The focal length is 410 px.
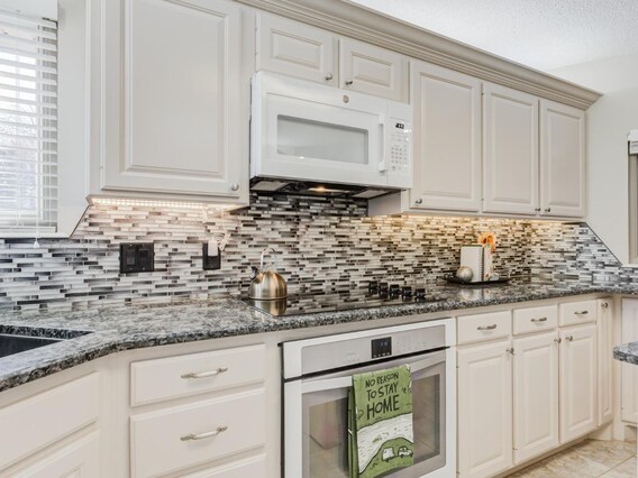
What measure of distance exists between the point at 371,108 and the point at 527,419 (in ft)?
5.85

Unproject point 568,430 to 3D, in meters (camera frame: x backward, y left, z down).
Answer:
(-2.28, -1.42, 1.09)

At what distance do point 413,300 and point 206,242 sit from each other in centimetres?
100

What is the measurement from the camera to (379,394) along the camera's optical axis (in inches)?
61.7

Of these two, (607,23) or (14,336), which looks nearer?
(14,336)

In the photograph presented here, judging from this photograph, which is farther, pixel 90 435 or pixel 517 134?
pixel 517 134

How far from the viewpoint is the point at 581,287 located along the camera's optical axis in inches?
94.0

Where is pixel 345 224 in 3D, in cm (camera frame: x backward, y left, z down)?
(-230, -15, -8)

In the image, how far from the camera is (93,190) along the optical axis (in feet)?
4.82

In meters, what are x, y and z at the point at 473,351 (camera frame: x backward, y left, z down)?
(-1.91, -0.73, 0.53)

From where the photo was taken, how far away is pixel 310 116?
174 cm

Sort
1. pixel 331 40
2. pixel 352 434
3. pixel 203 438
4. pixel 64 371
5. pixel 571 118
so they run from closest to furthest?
pixel 64 371
pixel 203 438
pixel 352 434
pixel 331 40
pixel 571 118

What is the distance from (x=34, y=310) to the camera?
1.60 metres

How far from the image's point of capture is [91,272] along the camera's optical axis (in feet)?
5.62

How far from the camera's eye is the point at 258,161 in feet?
5.42

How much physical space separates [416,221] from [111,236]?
1692 mm

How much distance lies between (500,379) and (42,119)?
2354 mm

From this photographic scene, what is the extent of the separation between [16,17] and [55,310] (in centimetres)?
114

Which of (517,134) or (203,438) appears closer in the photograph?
(203,438)

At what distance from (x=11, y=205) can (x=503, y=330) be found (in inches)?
87.9

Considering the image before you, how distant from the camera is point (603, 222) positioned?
2.80 metres

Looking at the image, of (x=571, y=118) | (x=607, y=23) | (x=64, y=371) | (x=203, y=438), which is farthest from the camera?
(x=571, y=118)

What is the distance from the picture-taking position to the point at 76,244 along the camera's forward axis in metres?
1.69
